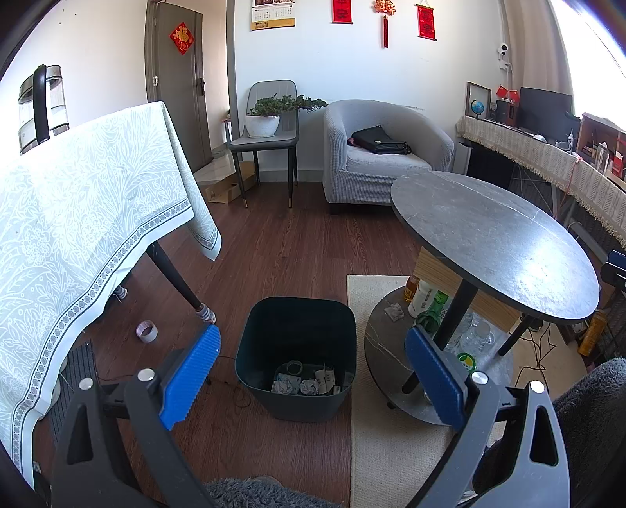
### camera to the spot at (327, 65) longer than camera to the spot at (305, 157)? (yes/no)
no

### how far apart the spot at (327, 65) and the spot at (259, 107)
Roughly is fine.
about 0.6 m

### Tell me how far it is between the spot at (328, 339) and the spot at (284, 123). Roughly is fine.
about 1.4 m

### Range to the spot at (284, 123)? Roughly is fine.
about 1.5 m

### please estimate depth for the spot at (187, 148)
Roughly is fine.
about 2.1 m

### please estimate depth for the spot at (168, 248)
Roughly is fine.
about 1.2 m

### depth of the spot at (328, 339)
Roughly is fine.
about 0.6 m

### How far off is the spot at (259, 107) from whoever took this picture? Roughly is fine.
about 1.2 m

